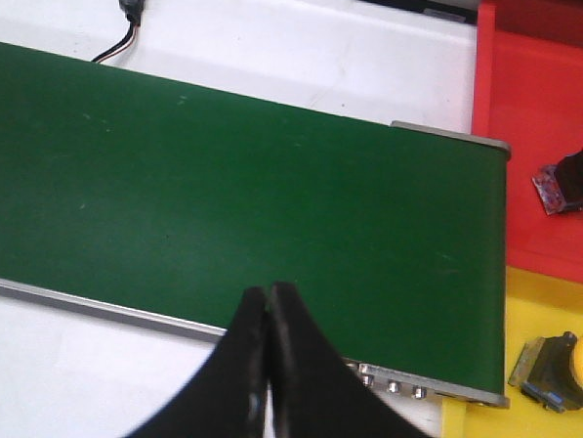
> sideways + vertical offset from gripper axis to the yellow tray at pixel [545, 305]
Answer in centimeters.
Right 18.8 cm, down 12.1 cm.
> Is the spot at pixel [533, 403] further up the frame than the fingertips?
No.
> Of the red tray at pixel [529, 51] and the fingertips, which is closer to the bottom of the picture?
The fingertips.
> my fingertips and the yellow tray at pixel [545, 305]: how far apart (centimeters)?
29.4 cm.
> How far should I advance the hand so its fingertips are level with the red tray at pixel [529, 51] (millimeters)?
350 mm.
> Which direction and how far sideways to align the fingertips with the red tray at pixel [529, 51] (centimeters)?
Right 22.7 cm.
